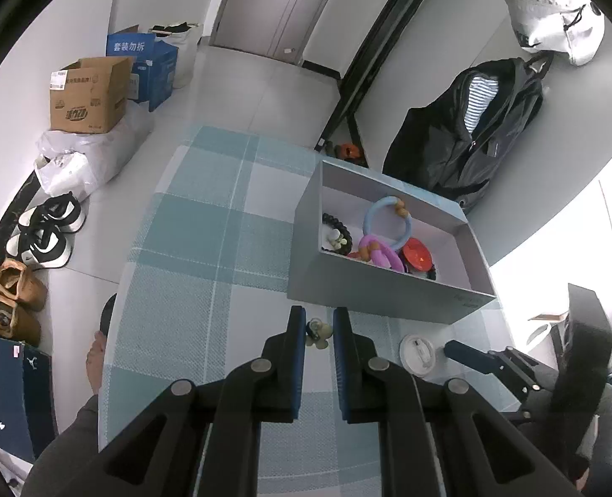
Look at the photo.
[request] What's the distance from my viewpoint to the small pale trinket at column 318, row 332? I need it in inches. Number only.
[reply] 4.6
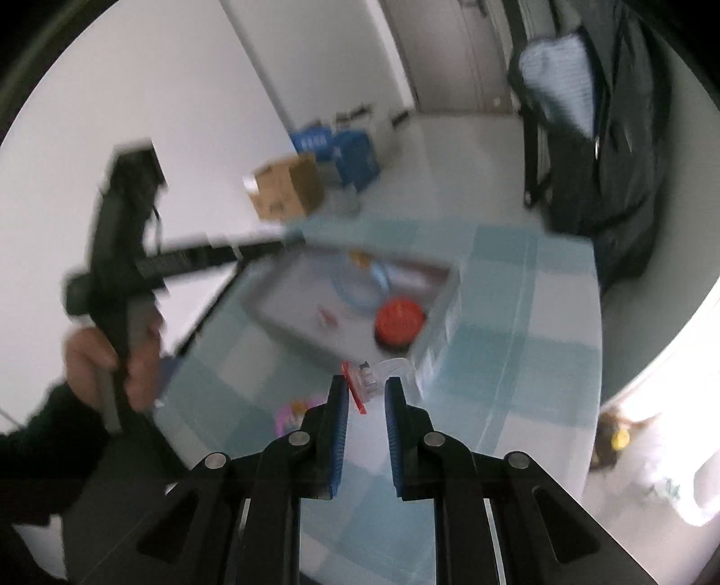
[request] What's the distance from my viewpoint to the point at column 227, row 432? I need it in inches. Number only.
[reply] 9.1
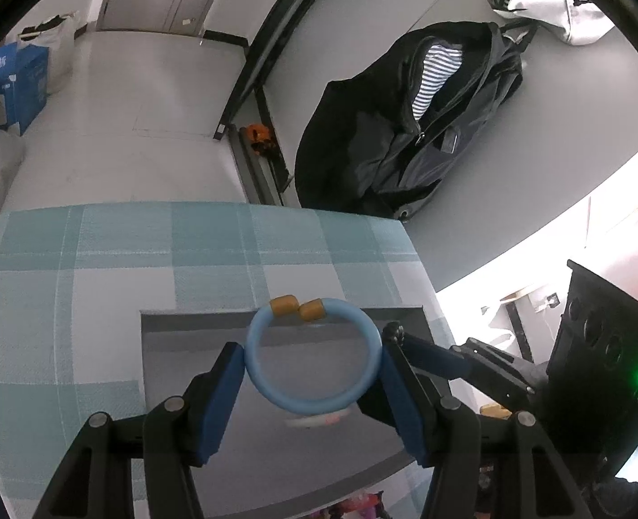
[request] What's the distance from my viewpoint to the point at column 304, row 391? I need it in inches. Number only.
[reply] 6.7
